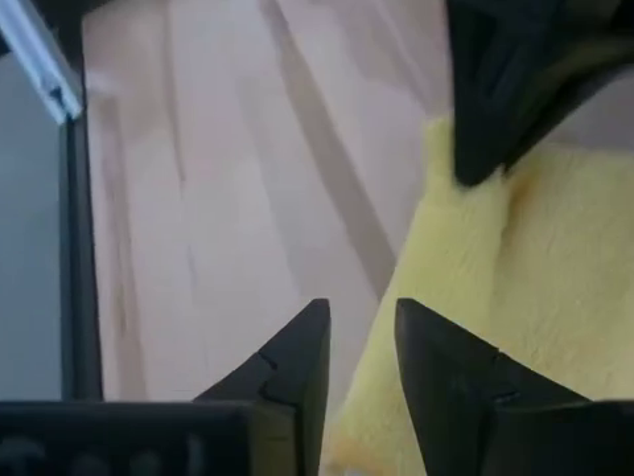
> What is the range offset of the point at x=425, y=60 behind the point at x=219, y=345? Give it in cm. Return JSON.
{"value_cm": 4.2}
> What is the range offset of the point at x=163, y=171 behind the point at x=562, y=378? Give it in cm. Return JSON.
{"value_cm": 9.1}
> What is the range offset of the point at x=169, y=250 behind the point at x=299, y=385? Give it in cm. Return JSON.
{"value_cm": 15.0}
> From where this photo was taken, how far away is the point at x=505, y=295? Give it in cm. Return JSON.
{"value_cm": 16.2}
